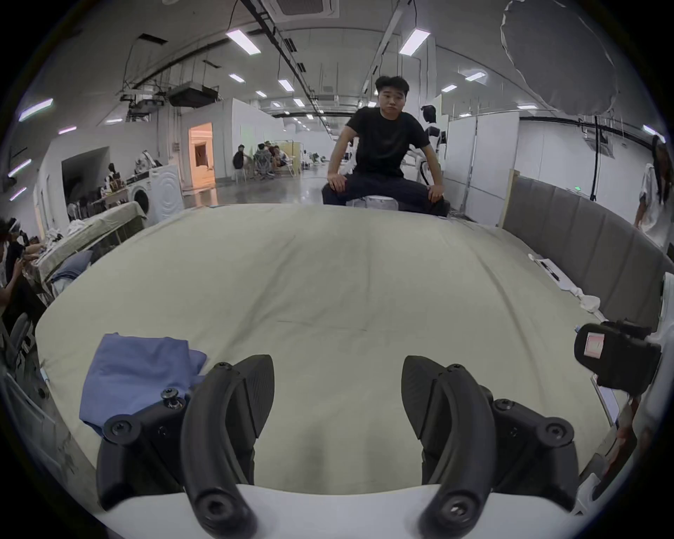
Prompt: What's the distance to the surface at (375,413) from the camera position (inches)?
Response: about 7 inches

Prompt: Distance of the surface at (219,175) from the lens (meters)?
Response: about 5.64 meters

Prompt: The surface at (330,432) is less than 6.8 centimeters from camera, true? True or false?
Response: false

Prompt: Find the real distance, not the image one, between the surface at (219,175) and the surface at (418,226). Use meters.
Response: about 7.28 meters

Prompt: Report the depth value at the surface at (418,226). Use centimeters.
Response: about 77 centimeters

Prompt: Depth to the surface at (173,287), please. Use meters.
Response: about 0.35 meters

